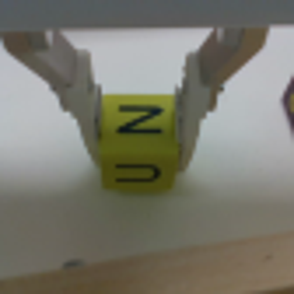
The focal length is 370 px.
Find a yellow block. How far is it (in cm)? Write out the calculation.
Position in the image: (138, 145)
Edge pixels: (99, 143), (176, 143)
Size in the image = 176 - 99 = 77 px
True size ≈ 3.8 cm
Depth = focal length · true size / size in the image = 370 · 3.8 / 77 = 18.3 cm
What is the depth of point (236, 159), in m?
0.21
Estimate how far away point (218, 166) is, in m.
0.20
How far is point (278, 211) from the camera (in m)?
0.19
